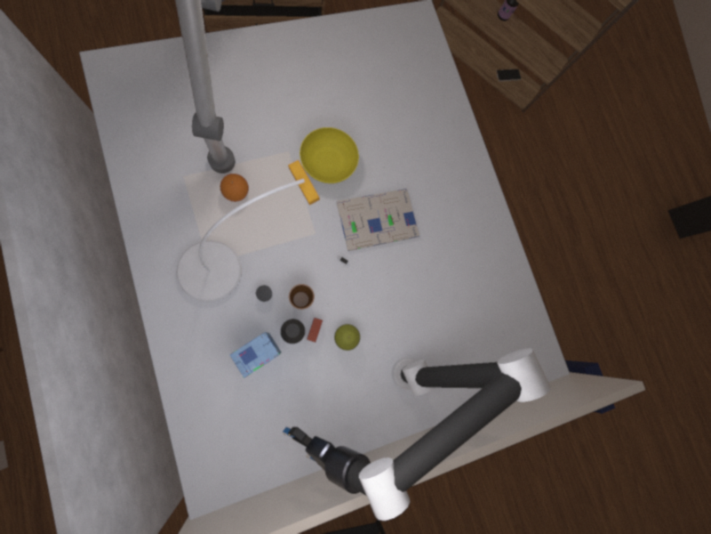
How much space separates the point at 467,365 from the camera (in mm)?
795

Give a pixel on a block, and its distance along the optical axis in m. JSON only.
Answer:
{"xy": [315, 329], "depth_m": 1.057}

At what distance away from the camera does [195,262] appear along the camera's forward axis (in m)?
1.051

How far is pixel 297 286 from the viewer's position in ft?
3.352

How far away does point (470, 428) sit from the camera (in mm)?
640

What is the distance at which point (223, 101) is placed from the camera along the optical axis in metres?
1.162

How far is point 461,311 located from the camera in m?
1.161

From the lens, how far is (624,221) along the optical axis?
2.308 m

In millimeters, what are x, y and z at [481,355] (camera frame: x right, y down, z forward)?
(367, 258, 1146)

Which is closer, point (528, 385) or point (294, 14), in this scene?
point (528, 385)

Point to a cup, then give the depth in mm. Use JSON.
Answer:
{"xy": [301, 296], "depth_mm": 1092}

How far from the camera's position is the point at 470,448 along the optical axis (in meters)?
0.870

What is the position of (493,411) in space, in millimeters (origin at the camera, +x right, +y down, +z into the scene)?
(227, 237, 643)

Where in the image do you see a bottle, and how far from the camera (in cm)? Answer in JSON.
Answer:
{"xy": [292, 331], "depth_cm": 85.1}

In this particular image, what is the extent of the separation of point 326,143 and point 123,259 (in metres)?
0.767

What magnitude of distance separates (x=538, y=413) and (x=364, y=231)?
64.7 centimetres

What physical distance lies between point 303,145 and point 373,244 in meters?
0.350

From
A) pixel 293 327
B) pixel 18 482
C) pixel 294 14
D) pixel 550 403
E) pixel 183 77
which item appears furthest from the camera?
pixel 294 14

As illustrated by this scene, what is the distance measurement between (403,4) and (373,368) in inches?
46.86

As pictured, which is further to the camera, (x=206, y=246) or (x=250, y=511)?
(x=206, y=246)

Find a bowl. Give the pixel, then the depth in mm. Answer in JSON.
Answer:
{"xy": [329, 155], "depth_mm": 1179}
